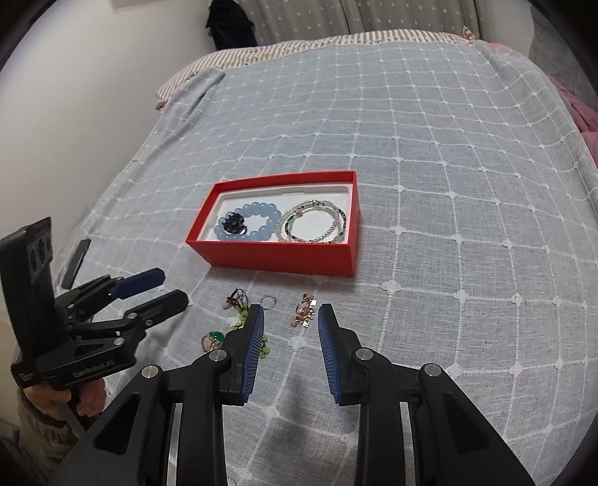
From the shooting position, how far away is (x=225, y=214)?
0.258 metres

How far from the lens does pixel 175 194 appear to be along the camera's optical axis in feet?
1.370

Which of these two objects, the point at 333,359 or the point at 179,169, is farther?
the point at 179,169

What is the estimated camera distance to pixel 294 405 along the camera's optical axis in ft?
0.528

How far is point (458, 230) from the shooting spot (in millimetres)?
207

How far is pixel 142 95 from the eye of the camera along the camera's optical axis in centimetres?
104.9

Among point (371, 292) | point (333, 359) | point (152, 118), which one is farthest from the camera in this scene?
point (152, 118)

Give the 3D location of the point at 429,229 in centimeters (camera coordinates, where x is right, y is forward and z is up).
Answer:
(14.9, 21.9, 2.5)

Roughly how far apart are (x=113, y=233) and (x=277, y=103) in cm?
56.5

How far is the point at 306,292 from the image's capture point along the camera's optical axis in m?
0.223

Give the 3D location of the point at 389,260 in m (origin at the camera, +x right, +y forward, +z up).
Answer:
(0.095, 0.213, -0.007)

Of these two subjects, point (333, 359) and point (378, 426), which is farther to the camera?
point (333, 359)

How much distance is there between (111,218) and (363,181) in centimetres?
62.3

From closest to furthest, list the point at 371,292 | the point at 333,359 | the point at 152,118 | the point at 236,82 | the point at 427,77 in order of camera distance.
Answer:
the point at 333,359
the point at 371,292
the point at 427,77
the point at 236,82
the point at 152,118

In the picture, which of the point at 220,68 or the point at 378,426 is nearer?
the point at 378,426

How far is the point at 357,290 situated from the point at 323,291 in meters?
0.033

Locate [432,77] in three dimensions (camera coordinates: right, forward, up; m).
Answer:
(0.363, 0.388, 0.456)

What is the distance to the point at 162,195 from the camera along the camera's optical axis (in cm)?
44.0

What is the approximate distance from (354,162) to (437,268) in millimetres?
195

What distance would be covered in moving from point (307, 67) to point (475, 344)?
823mm

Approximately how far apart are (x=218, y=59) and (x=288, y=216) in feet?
3.218

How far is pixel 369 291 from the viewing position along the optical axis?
20.3cm

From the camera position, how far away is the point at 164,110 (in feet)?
2.372
